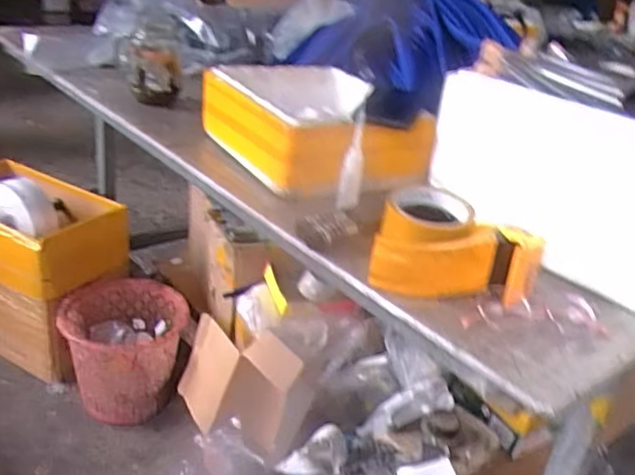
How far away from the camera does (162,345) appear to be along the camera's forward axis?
1.384m

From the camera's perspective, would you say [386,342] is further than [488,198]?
Yes

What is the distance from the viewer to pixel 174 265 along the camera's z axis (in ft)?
6.146

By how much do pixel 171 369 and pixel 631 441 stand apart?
3.622 ft

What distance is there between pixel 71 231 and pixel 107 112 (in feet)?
2.067

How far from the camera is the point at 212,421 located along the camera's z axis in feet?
4.376

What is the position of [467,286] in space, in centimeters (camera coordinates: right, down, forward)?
(14.7, 4.8, 61.6)

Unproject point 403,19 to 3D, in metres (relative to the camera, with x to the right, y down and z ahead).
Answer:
(0.136, -0.342, 0.990)

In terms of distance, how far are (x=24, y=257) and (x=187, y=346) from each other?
412mm

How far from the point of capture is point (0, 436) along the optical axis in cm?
138.9

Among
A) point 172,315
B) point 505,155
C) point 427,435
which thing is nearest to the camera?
point 505,155

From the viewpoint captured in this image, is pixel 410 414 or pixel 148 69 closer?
pixel 148 69

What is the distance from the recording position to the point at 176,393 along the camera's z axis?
55.74 inches

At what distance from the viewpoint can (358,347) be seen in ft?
4.426

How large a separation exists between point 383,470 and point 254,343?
1.420 feet

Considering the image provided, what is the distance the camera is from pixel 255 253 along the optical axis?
1.400 metres

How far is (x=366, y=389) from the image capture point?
51.00 inches

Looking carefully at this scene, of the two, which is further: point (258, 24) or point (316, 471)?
point (258, 24)

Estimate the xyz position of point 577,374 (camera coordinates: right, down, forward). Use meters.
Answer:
(0.223, 0.118, 0.540)

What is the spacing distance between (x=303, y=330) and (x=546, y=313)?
817 mm

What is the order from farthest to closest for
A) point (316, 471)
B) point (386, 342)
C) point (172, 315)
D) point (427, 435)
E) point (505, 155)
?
point (172, 315)
point (386, 342)
point (427, 435)
point (316, 471)
point (505, 155)

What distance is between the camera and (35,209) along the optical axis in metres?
1.513

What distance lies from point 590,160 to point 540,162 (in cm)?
5.7
